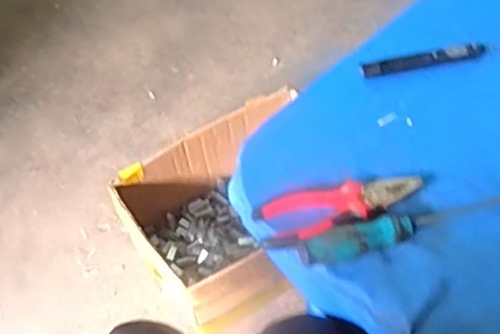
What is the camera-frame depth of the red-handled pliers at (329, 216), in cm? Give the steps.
Edge pixels: (266, 240), (426, 180)
Actual size across the view ~ 15.9 cm
Apparent size = sqrt((426 - 266)**2 + (240 - 180)**2) = 171 px
Focal length ~ 620 px
Depth = focal length * actual size / apparent size = 620 * 15.9 / 171 = 57.6 cm
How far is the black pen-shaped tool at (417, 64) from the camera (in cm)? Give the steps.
Edge pixels: (361, 72), (488, 49)
Actual size across the view ~ 14.2 cm
Apparent size = sqrt((488 - 361)**2 + (72 - 49)**2) = 129 px
Depth = focal length * actual size / apparent size = 620 * 14.2 / 129 = 68.2 cm
